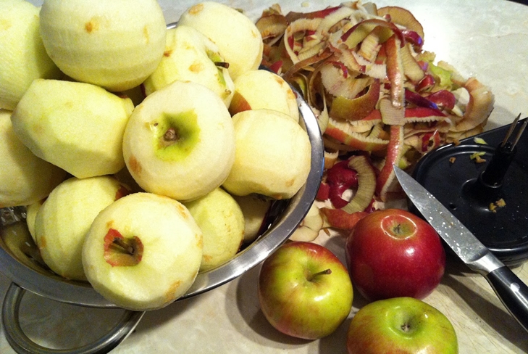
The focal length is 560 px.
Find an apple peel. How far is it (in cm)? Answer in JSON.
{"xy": [362, 184], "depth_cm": 50.2}
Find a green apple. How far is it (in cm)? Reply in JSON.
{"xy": [73, 125], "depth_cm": 31.0}
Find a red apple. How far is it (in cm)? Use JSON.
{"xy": [394, 255], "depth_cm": 39.4}
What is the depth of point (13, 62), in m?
0.317
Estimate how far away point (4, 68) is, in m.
0.315
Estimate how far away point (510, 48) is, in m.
0.631
